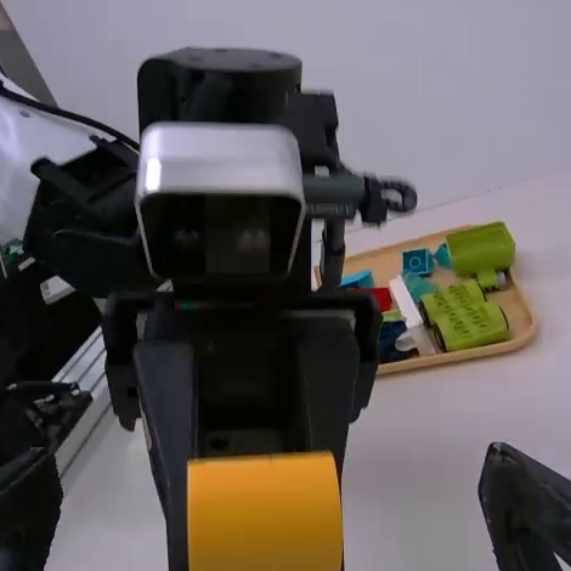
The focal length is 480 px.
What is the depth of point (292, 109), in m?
0.14
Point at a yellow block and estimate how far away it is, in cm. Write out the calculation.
Pixel: (265, 513)
Endpoints: (187, 518), (340, 518)
Span in the image = 340 - 187 = 153 px
Actual span ~ 3.1 cm
Distance from the camera = focal length * actual span / span in the image = 480 * 3.1 / 153 = 9.7 cm
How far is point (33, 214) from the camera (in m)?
0.24
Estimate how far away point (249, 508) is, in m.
0.10
